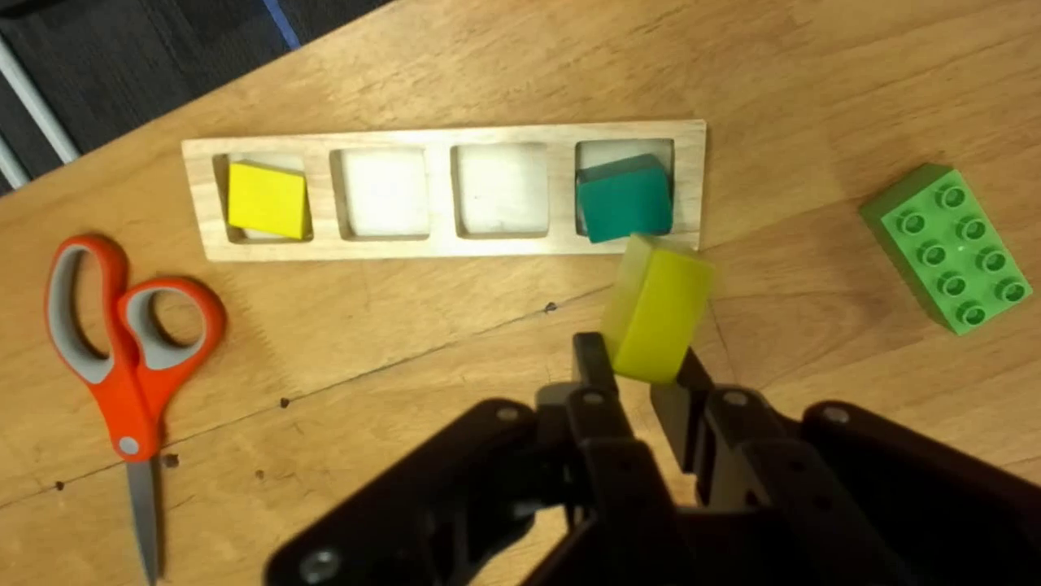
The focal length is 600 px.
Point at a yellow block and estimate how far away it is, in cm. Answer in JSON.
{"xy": [664, 314], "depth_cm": 14.9}
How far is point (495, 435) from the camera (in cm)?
11.2
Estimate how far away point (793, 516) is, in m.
0.09
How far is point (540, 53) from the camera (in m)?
0.24
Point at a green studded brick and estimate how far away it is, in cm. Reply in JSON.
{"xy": [951, 248], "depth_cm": 23.2}
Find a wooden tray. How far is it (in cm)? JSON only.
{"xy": [440, 195], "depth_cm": 24.9}
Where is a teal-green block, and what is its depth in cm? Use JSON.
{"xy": [625, 199], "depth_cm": 21.9}
